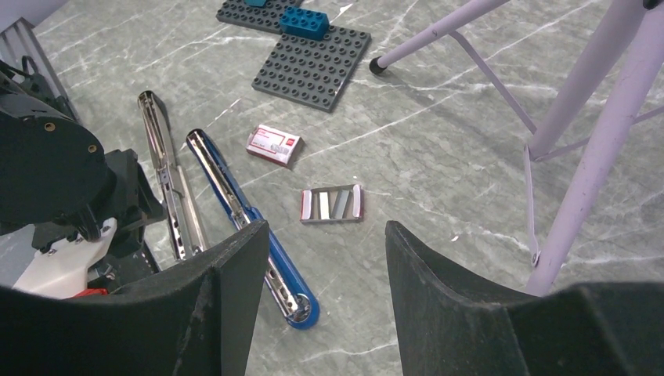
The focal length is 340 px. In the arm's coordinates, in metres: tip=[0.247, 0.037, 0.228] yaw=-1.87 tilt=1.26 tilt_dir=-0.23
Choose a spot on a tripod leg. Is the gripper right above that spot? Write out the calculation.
Tripod leg: at (644, 60)
Where the gripper would land: (380, 282)
Error right in the picture ≈ 0.142 m
Error up in the picture ≈ 0.067 m
Picture right, in the arm's axes = (cos(yaw), sin(yaw)) = (cos(-1.87), sin(-1.87)) = (-0.295, -0.956)
Picture up, in the arm's axes = (-sin(yaw), cos(yaw)) = (0.956, -0.295)
Move = error right * picture right + error up * picture up = 0.142 * (-0.295, -0.956) + 0.067 * (0.956, -0.295) = (0.022, -0.156) m
Target = tip + move = (0.247, 0.037) + (0.022, -0.156) = (0.269, -0.119) m
Length of the move = sqrt(0.022^2 + (-0.156)^2) = 0.158 m
Lined up (within 0.02 m)? 0.158 >= 0.02, so no
